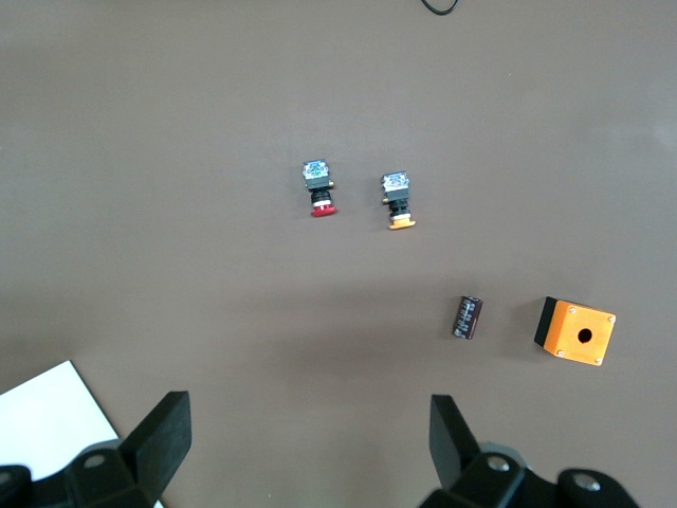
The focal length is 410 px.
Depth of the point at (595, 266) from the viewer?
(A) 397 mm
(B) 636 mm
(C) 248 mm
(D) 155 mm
(B)
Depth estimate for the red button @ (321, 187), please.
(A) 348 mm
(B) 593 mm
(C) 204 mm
(B)
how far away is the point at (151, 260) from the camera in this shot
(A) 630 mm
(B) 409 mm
(A)
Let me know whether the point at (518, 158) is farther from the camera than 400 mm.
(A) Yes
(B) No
(A)
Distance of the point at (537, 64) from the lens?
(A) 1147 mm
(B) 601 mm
(B)
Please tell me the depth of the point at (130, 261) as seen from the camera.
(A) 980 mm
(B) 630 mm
(B)
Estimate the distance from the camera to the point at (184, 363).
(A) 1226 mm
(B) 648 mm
(B)
